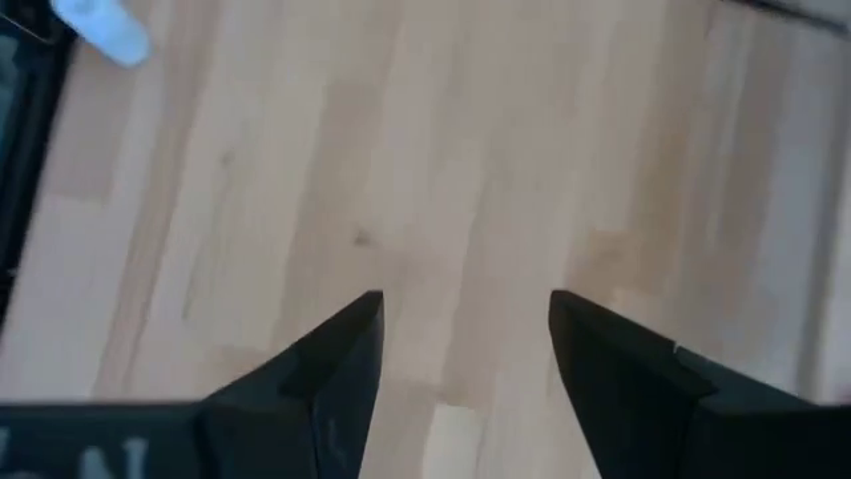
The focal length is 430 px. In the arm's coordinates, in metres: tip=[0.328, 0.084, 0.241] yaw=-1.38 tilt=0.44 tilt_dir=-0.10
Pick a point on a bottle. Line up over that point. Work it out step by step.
Bottle: at (116, 21)
Going straight down, the gripper lands at: (397, 276)
Offset right in the picture ≈ -0.195 m
Offset up in the picture ≈ 0.172 m
Picture right, in the arm's axes = (cos(yaw), sin(yaw)) = (cos(-1.38), sin(-1.38)) = (0.190, -0.982)
Picture up, in the arm's axes = (-sin(yaw), cos(yaw)) = (0.982, 0.190)
Move = offset right · picture right + offset up · picture up = -0.195 · (0.190, -0.982) + 0.172 · (0.982, 0.190) = (0.132, 0.224) m
Target = tip + move = (0.328, 0.084) + (0.132, 0.224) = (0.460, 0.308) m
Length of the move = √(0.132² + 0.224²) = 0.260 m
Already lined up (within 0.02 m)? 0.260 ≥ 0.02, so no
